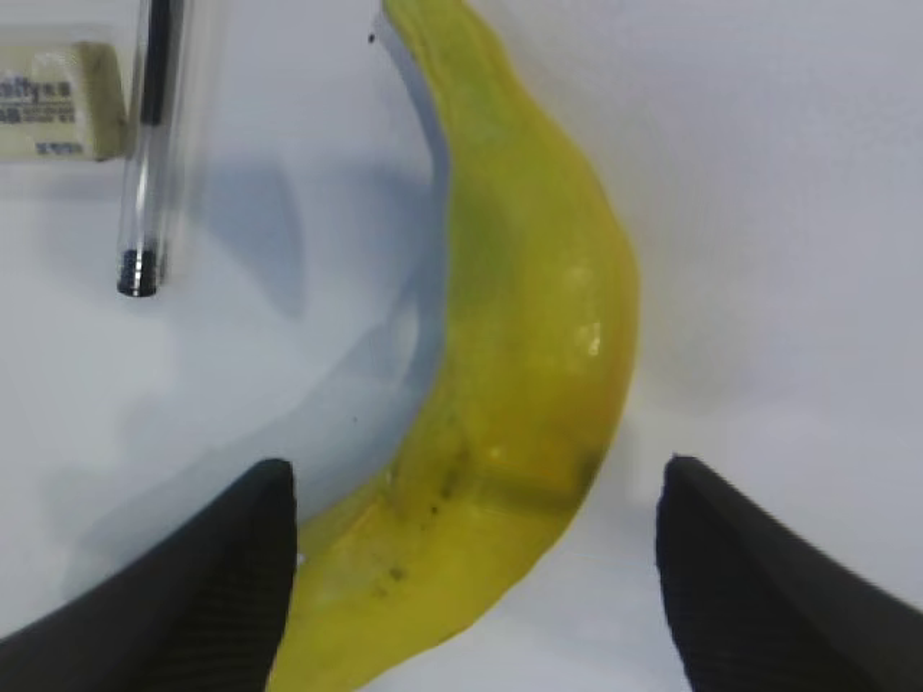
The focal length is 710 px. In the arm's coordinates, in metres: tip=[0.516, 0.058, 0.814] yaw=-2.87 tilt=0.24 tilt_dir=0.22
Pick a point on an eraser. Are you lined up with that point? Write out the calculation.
Eraser: at (58, 98)
Where the gripper would land: (477, 510)
Error right in the image ≈ -0.088 m
Error up in the image ≈ 0.064 m
Image right, in the arm's axes = (cos(yaw), sin(yaw)) = (cos(-2.87), sin(-2.87)) = (-0.963, -0.268)
Image up, in the arm's axes = (-sin(yaw), cos(yaw)) = (0.268, -0.963)
Move = error right × image right + error up × image up = -0.088 × (-0.963, -0.268) + 0.064 × (0.268, -0.963) = (0.102, -0.038) m
Target = tip + move = (0.516, 0.058) + (0.102, -0.038) = (0.618, 0.020) m
Distance to move = √(0.102² + (-0.038)²) = 0.109 m
Lined up (within 0.02 m)? 0.109 ≥ 0.02, so no
